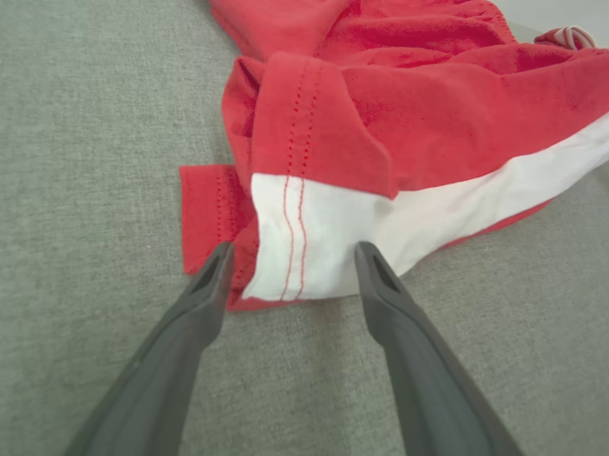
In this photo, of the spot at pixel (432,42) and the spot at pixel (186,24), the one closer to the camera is the spot at pixel (186,24).
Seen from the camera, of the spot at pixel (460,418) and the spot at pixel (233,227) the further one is the spot at pixel (233,227).
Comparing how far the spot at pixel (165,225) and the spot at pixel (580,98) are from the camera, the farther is the spot at pixel (580,98).
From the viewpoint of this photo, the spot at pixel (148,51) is 13.9 centimetres away.
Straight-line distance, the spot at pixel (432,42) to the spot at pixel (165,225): 21.4 centimetres.
